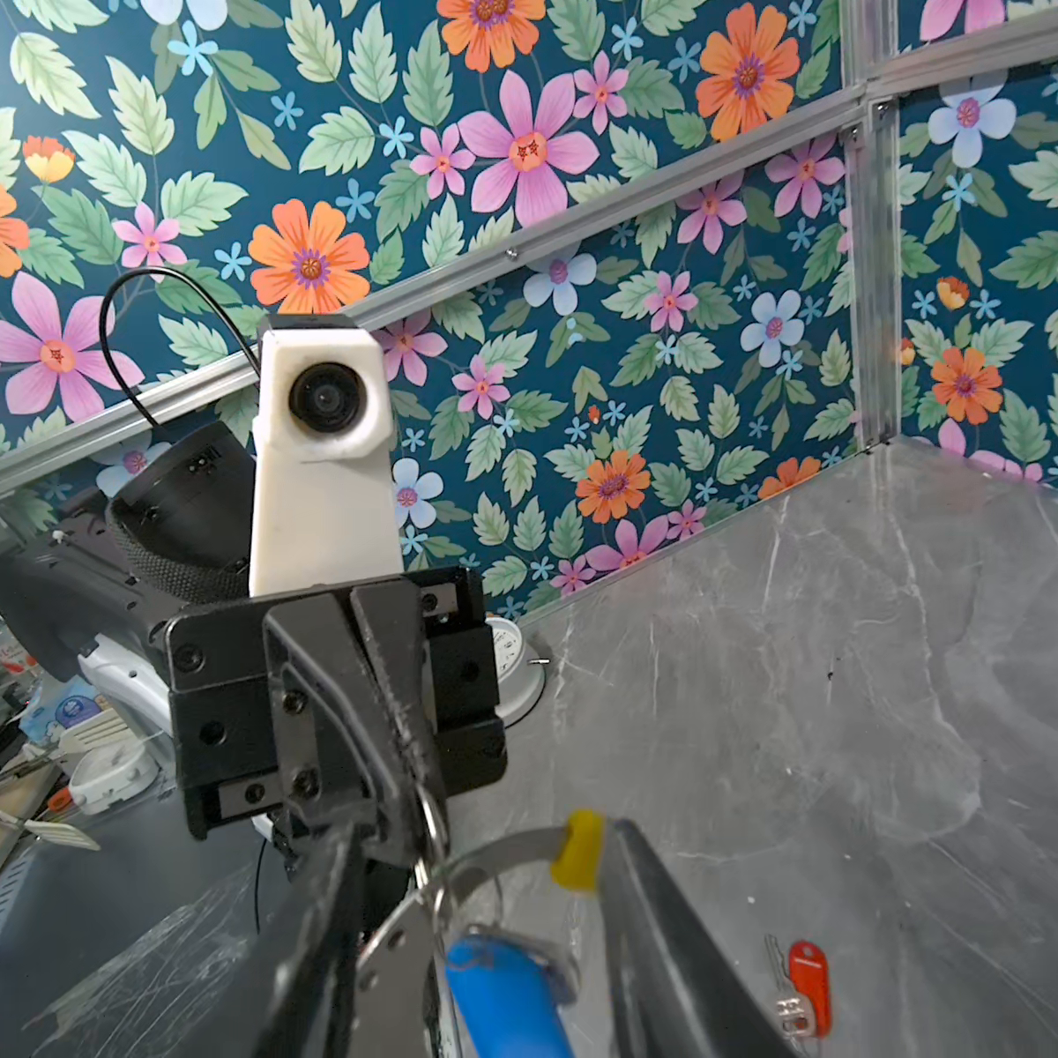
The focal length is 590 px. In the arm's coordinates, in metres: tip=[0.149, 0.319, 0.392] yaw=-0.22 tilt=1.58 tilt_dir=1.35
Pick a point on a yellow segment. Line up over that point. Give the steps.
Yellow segment: pixel (581, 849)
Where the gripper would land: below the picture
Gap right in the picture ≈ 0.017 m
Gap up in the picture ≈ -0.002 m
Picture right, in the arm's axes = (cos(yaw), sin(yaw)) = (cos(-0.22), sin(-0.22)) = (0.976, -0.218)
Picture up, in the arm's axes = (-sin(yaw), cos(yaw)) = (0.218, 0.976)
Move = gap right × picture right + gap up × picture up = 0.017 × (0.976, -0.218) + (-0.002) × (0.218, 0.976) = (0.016, -0.006) m
New position = tip + move = (0.149, 0.319) + (0.016, -0.006) = (0.165, 0.313) m
Distance to move = √(0.016² + (-0.006)²) = 0.017 m
Already lined up (within 0.02 m)? 0.017 < 0.02, so yes
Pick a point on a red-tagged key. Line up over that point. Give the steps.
Red-tagged key: pixel (804, 984)
Where the gripper would land: below the picture
Gap right in the picture ≈ 0.089 m
Gap up in the picture ≈ 0.143 m
Picture right, in the arm's axes = (cos(yaw), sin(yaw)) = (cos(-0.22), sin(-0.22)) = (0.976, -0.218)
Picture up, in the arm's axes = (-sin(yaw), cos(yaw)) = (0.218, 0.976)
Move = gap right × picture right + gap up × picture up = 0.089 × (0.976, -0.218) + 0.143 × (0.218, 0.976) = (0.118, 0.120) m
New position = tip + move = (0.149, 0.319) + (0.118, 0.120) = (0.267, 0.439) m
Distance to move = √(0.118² + 0.120²) = 0.168 m
Already lined up (within 0.02 m)? 0.168 ≥ 0.02, so no
